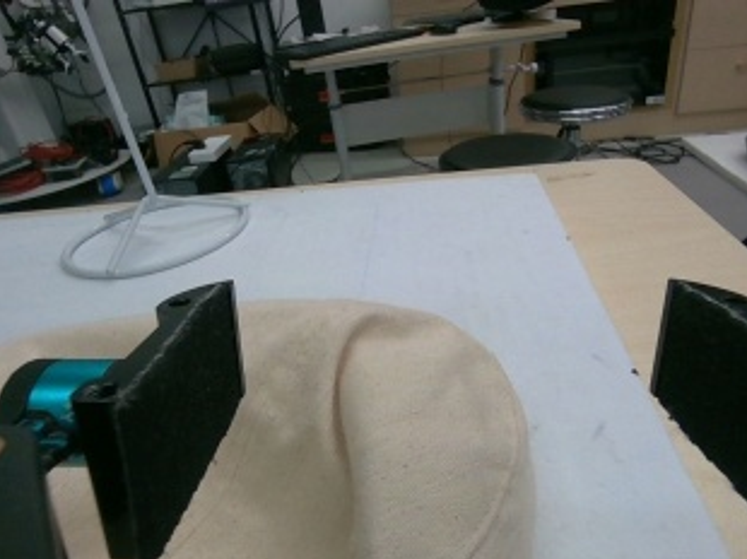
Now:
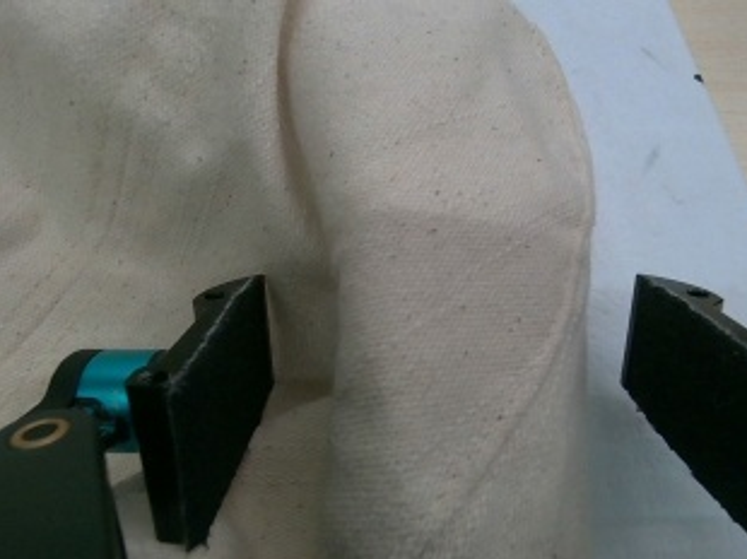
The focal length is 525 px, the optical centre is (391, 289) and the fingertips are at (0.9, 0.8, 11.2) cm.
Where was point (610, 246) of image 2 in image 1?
[568, 496]
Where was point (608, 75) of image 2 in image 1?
[567, 375]
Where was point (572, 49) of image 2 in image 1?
[540, 359]
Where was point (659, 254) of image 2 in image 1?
[604, 500]
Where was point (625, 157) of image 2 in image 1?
[578, 430]
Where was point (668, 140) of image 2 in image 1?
[611, 417]
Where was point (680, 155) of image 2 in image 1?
[620, 427]
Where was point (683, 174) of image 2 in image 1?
[622, 441]
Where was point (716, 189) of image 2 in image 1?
[649, 450]
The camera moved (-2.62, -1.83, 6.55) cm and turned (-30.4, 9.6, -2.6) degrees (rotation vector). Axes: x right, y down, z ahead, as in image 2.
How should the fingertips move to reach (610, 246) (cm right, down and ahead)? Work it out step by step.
Match in image 1: (568, 496)
Lens distortion: small
With the camera's turn undone = (568, 496) rotated by (30.4, -9.6, 2.6) degrees = (463, 209)
Parallax in x = 463 - 610 = -147 px
Pixels from centre = 463 - 391 = 72 px
Depth = (focal length * move right - pixels from centre * move ahead) / parallax = (525 * (-2.62) - 72 * 6.55) / (-147) = (-1375.5 - 471.6) / (-147) = -1847.1 / (-147) = 12.6 cm
Right of the camera = (x - centre x) * depth / focal length = (610 - 391) * 12.6 / 525 = 5.3 cm
Down from the camera = (y - centre y) * depth / focal length = (246 - 289) * 12.6 / 525 = -1.0 cm
From the fingertips = (right, down, depth) - fingertips = (5.3, -1.0, 12.6) - (0.9, 0.8, 11.2) = (4.4, -1.8, 1.4) cm
If I closed now, would that point be between the fingertips? no
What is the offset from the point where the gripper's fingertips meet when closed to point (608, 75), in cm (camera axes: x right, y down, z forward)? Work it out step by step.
Match in image 1: (567, 375)
Lens distortion: small
With the camera's turn undone = (567, 375) rotated by (30.4, -9.6, 2.6) degrees = (481, 95)
Parallax in x = 481 - 608 = -127 px
Pixels from centre = 481 - 391 = 90 px
Depth = (focal length * move right - pixels from centre * move ahead) / parallax = (525 * (-2.62) - 90 * 6.55) / (-127) = (-1375.5 - 589.5) / (-127) = -1965 / (-127) = 15.5 cm
Right of the camera = (x - centre x) * depth / focal length = (608 - 391) * 15.5 / 525 = 6.4 cm
Down from the camera = (y - centre y) * depth / focal length = (75 - 289) * 15.5 / 525 = -6.3 cm
From the fingertips = (right, down, depth) - fingertips = (6.4, -6.3, 15.5) - (0.9, 0.8, 11.2) = (5.5, -7.1, 4.3) cm
If I closed now, would that point be between the fingertips? no
